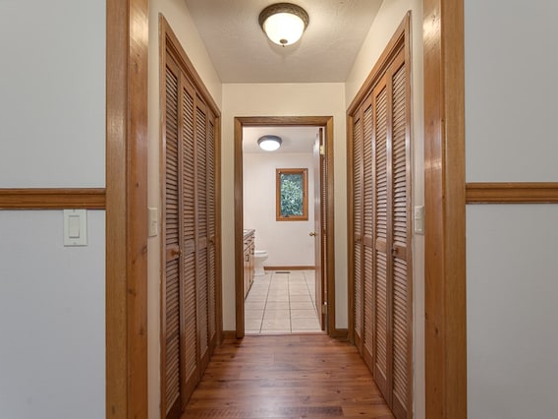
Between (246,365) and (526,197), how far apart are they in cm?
208

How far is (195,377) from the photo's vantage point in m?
1.96

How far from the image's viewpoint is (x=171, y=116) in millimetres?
1625

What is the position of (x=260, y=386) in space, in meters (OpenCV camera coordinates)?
(-0.12, 1.18, 1.98)

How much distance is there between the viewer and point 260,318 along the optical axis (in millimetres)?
3252

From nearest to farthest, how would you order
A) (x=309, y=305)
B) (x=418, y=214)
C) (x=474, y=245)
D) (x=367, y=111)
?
(x=474, y=245), (x=418, y=214), (x=367, y=111), (x=309, y=305)

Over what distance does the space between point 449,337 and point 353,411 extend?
108 centimetres

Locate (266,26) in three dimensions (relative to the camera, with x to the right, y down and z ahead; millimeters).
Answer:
(-73, -1120, 1815)

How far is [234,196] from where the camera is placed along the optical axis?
2.76 meters

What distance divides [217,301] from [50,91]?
6.66ft

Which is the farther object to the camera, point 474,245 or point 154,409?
point 154,409

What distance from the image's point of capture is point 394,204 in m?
1.66

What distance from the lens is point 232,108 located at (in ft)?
9.11

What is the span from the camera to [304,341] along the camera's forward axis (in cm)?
263

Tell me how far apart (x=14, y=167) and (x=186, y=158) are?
0.94 metres

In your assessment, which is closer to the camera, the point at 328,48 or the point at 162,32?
the point at 162,32

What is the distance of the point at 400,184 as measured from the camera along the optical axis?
1.57 m

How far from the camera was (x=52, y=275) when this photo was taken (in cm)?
98

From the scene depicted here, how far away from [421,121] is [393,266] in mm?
808

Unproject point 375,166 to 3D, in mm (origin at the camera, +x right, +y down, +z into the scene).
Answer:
(659, -290, 2002)

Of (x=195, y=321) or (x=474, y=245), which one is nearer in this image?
(x=474, y=245)

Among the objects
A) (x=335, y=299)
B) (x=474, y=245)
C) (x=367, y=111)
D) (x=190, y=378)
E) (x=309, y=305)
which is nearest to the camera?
(x=474, y=245)

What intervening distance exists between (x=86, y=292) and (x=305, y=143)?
4.72 meters
